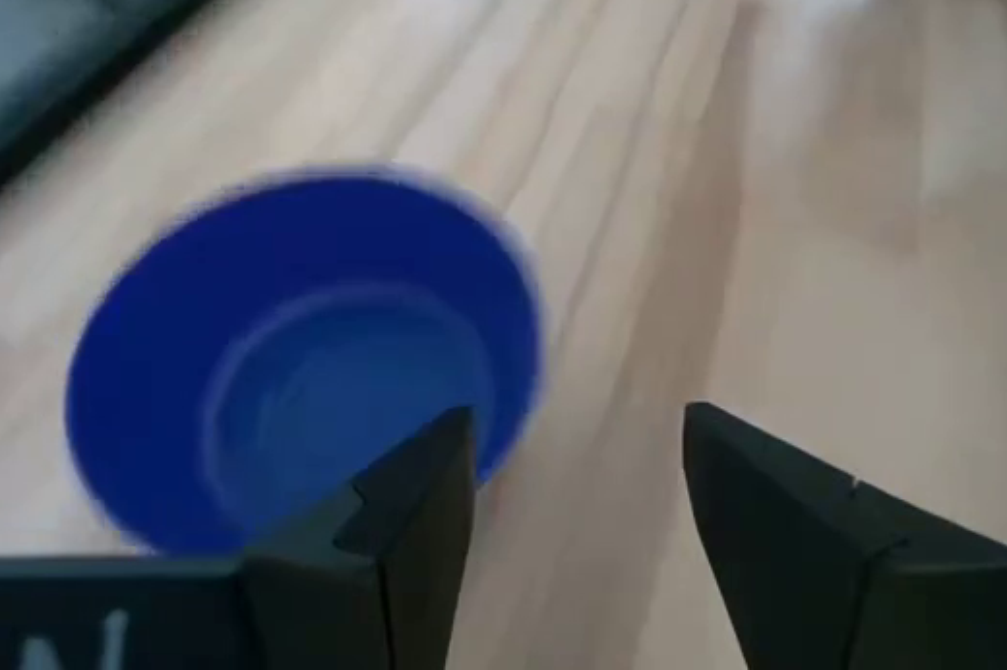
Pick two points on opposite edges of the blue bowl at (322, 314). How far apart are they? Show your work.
Real size ≈ 12.0 cm
Edges: (67, 419), (533, 288)
Apparent size = √((533 - 67)² + (419 - 288)²) = 484 px
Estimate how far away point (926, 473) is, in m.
0.189
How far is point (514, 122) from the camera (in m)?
0.276
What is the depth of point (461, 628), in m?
0.166
